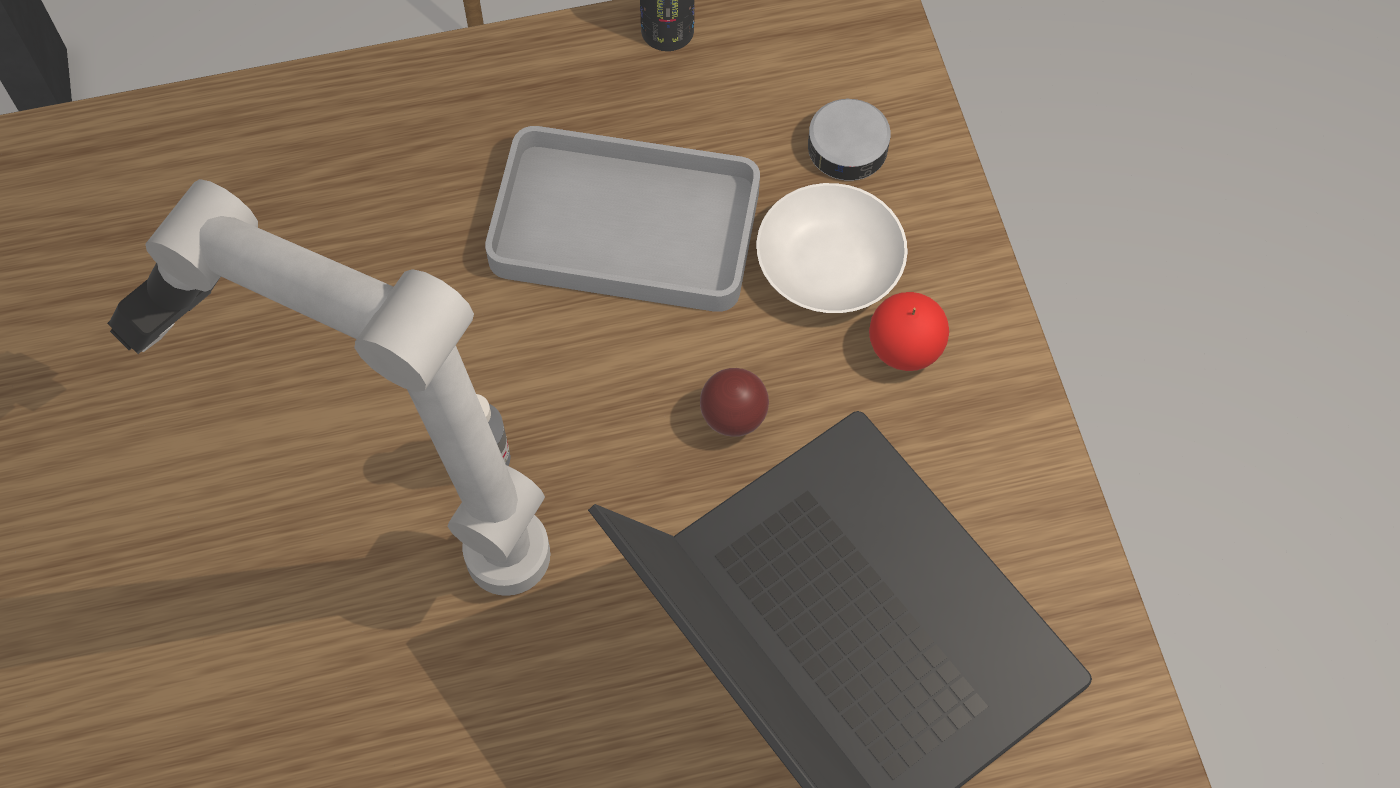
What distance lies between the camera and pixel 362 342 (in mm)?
1234

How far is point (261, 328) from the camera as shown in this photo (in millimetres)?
1739

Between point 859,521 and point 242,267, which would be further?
point 859,521

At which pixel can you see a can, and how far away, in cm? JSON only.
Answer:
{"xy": [848, 139], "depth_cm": 180.1}

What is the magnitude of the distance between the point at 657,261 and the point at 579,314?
0.099 m

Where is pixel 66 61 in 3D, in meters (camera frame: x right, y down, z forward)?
(-1.108, -0.582, 3.026)

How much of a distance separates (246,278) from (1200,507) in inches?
70.24

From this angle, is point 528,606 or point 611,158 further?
point 611,158

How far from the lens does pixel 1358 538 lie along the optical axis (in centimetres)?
266.4

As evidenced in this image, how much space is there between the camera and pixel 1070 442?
1.689 metres

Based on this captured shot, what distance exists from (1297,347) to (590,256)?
4.917 ft

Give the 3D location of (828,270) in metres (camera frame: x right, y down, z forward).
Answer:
(0.131, -0.126, 1.768)

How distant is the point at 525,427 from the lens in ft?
5.554

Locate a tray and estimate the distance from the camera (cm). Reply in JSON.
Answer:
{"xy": [624, 218], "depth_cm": 179.5}

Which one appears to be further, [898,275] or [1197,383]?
[1197,383]

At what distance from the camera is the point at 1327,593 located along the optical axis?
262.5cm

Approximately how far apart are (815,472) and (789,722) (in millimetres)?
301

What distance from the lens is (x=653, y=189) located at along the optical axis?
1.810m

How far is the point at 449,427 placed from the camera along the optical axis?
4.405 feet
